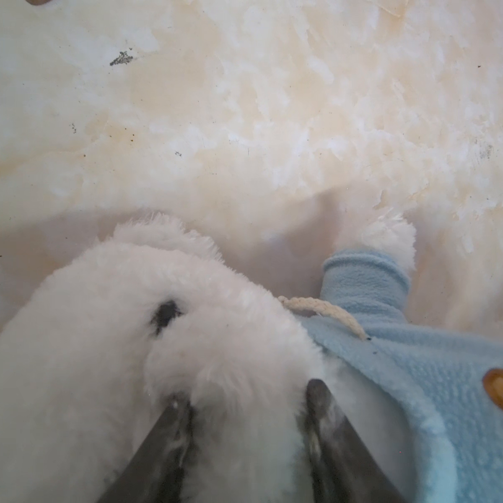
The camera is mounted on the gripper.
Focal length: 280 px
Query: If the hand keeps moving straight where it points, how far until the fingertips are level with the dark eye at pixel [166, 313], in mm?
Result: 11 mm
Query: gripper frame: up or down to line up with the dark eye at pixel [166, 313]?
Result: Up
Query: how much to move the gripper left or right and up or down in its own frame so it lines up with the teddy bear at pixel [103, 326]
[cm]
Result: Left by 4.4 cm and up by 2.6 cm
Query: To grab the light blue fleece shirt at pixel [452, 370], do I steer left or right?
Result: Right
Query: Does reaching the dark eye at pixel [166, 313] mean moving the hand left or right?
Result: Left
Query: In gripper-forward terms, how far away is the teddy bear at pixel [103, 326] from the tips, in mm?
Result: 6 mm
